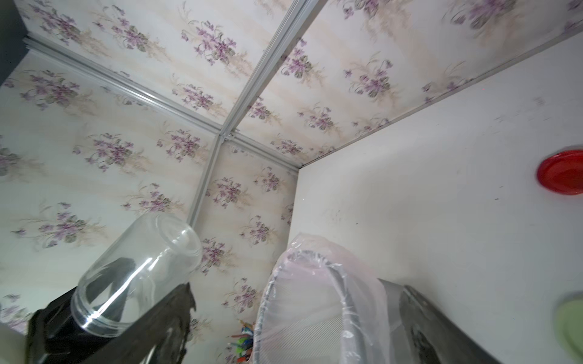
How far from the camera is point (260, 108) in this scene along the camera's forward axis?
28.19 inches

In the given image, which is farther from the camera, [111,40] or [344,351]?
[111,40]

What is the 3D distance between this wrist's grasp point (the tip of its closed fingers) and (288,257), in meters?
0.254

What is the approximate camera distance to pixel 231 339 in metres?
0.731

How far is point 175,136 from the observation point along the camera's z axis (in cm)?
75.7

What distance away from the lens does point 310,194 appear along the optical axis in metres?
0.837

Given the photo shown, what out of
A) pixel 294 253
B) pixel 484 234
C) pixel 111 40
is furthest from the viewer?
pixel 111 40

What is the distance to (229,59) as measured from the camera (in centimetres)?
56.4

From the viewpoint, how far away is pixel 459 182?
1.340ft

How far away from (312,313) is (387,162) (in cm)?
40.4

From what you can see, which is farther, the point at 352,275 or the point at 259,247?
the point at 259,247

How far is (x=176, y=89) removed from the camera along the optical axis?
69.5 cm

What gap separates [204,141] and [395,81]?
687 mm

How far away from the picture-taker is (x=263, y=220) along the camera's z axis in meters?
0.894

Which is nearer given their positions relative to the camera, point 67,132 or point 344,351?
point 344,351

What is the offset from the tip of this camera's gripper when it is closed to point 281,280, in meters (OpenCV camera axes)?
(-0.023, 0.117, 0.272)

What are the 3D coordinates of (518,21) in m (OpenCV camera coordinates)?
(0.409, -0.271, 0.370)

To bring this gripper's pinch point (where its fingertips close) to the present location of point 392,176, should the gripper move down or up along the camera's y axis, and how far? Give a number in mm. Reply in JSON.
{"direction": "up", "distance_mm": 61}

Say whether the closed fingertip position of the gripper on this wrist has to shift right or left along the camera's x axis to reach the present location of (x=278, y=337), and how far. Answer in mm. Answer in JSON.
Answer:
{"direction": "left", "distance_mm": 28}

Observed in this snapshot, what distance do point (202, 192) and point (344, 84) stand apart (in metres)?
0.580

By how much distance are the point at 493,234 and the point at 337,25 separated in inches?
18.80

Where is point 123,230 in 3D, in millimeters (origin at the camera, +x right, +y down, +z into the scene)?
(-524, 141, 627)

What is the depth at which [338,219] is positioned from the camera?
2.159ft

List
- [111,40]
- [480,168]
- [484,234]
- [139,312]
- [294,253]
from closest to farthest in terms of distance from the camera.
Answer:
[139,312], [294,253], [484,234], [480,168], [111,40]

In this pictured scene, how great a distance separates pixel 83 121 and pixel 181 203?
1.173 ft

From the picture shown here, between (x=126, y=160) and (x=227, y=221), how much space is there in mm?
382

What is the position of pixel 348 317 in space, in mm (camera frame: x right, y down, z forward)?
(57, 134, 215)
